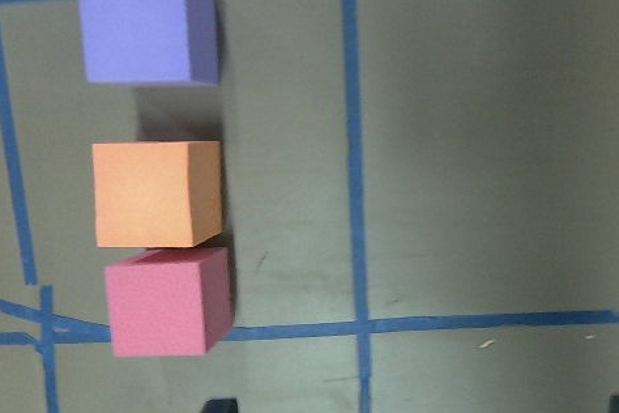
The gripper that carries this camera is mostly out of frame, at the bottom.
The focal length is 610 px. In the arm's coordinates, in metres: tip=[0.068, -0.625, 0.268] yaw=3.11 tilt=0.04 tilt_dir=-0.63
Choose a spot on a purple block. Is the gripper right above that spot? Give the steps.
Purple block: pixel (149, 24)
Spot straight below the gripper: (416, 242)
Error right in the picture ≈ -0.149 m
Error up in the picture ≈ 0.135 m
Picture right, in the arm's axes = (cos(yaw), sin(yaw)) = (cos(3.11), sin(3.11)) = (-1.000, 0.032)
Picture up, in the arm's axes = (-sin(yaw), cos(yaw)) = (-0.032, -1.000)
Move = error right * picture right + error up * picture up = -0.149 * (-1.000, 0.032) + 0.135 * (-0.032, -1.000) = (0.145, -0.140) m
Goal = tip + move = (0.068, -0.625) + (0.145, -0.140) = (0.213, -0.765) m
Distance to move = sqrt(0.145^2 + (-0.140)^2) = 0.202 m
Lined up (within 0.02 m)? 0.202 >= 0.02, so no
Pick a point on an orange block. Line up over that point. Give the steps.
Orange block: pixel (157, 188)
Spot straight below the gripper: (416, 242)
Error right in the picture ≈ -0.154 m
Error up in the picture ≈ 0.043 m
Picture right, in the arm's axes = (cos(yaw), sin(yaw)) = (cos(3.11), sin(3.11)) = (-1.000, 0.032)
Picture up, in the arm's axes = (-sin(yaw), cos(yaw)) = (-0.032, -1.000)
Move = error right * picture right + error up * picture up = -0.154 * (-1.000, 0.032) + 0.043 * (-0.032, -1.000) = (0.153, -0.048) m
Goal = tip + move = (0.068, -0.625) + (0.153, -0.048) = (0.221, -0.673) m
Distance to move = sqrt(0.153^2 + (-0.048)^2) = 0.160 m
Lined up already (within 0.02 m)? 0.160 >= 0.02, so no
